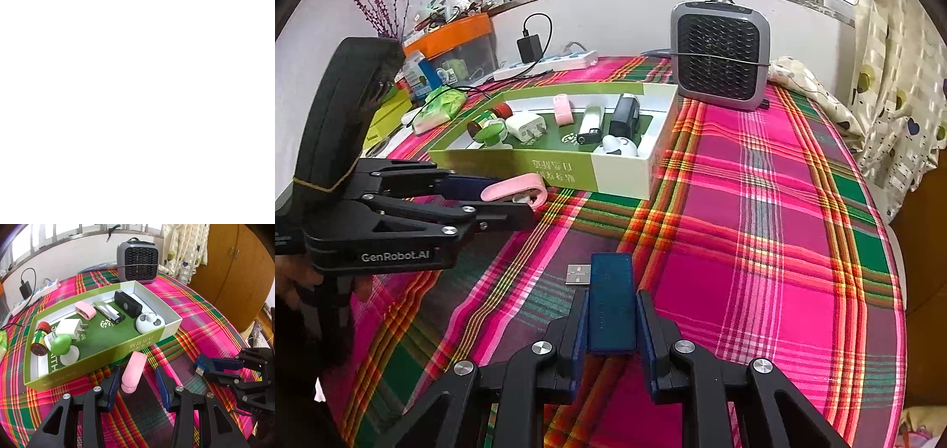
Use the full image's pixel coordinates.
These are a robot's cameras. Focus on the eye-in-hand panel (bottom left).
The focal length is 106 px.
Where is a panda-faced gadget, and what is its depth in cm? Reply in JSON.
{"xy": [149, 323], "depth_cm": 15.4}
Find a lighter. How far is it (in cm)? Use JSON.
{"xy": [108, 312], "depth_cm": 17.6}
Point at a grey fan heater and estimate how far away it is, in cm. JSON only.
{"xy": [137, 260], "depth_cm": 20.8}
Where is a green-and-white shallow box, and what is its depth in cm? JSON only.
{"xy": [96, 361], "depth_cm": 11.1}
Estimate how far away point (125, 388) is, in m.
0.109
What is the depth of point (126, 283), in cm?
20.8
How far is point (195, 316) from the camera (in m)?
0.210
